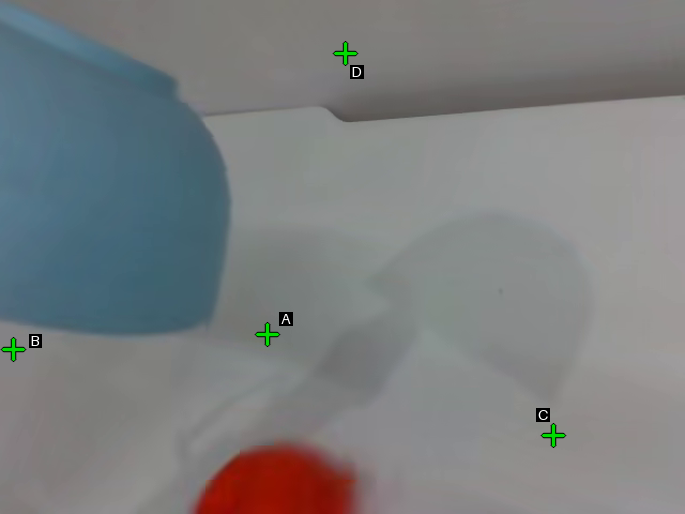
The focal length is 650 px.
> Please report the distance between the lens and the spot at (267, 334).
44.6 cm
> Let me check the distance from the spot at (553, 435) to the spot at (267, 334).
21.1 cm
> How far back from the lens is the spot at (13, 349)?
62.1 cm
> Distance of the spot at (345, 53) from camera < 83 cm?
yep
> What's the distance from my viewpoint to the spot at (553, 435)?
30.3 cm
